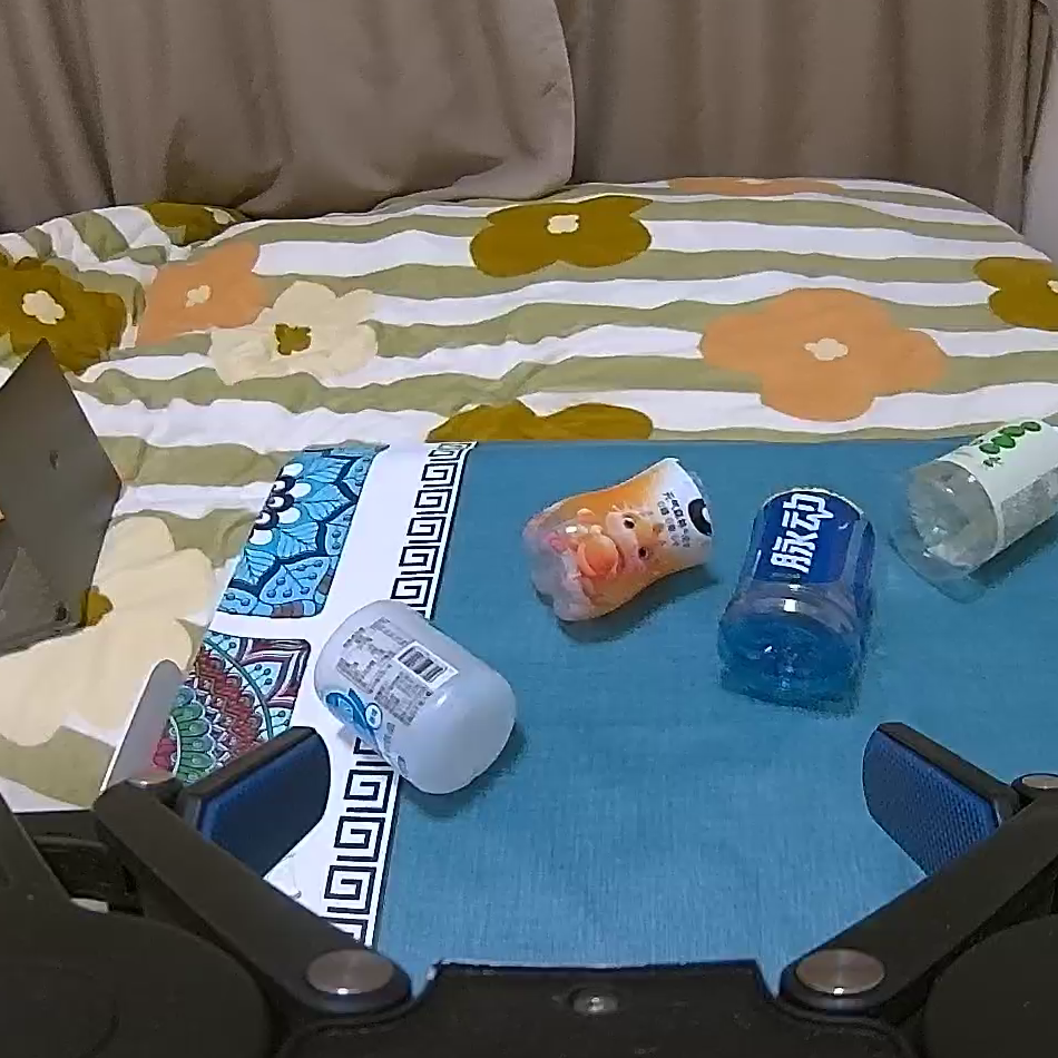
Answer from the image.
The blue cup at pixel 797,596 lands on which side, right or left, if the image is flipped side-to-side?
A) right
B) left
B)
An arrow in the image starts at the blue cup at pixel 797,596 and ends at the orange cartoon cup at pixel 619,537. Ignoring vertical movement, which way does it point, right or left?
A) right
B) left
B)
